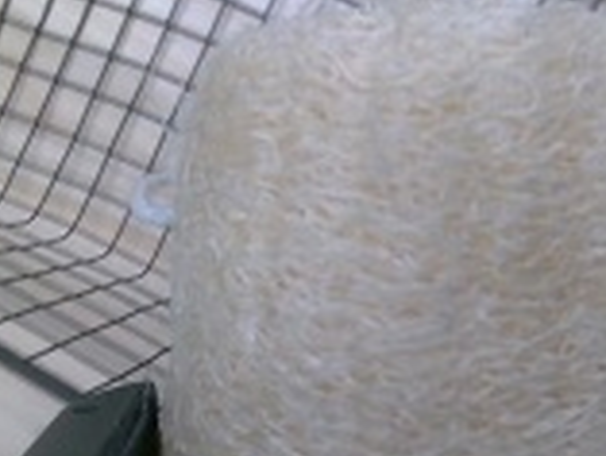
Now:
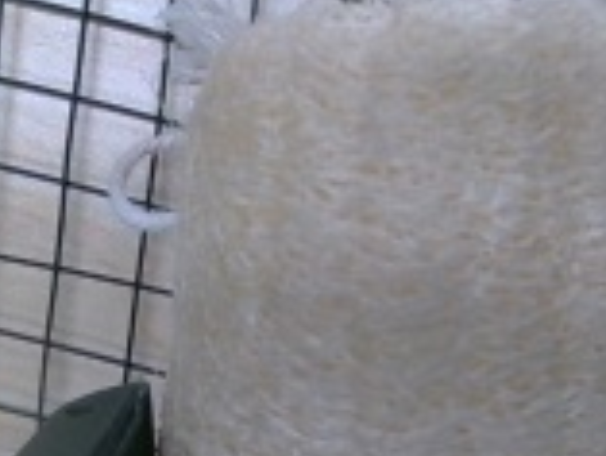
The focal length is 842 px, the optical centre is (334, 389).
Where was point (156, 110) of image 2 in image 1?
hidden
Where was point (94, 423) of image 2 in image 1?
on the gripper
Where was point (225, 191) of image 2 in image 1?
moved
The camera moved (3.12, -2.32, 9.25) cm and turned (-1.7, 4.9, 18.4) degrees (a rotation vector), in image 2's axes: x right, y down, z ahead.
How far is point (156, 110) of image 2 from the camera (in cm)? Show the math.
In image 1: hidden, so can't triangulate
Depth ~ 12.9 cm
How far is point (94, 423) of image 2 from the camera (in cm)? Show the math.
In image 1: it moves with the camera, so can't triangulate
Depth ~ 8.8 cm
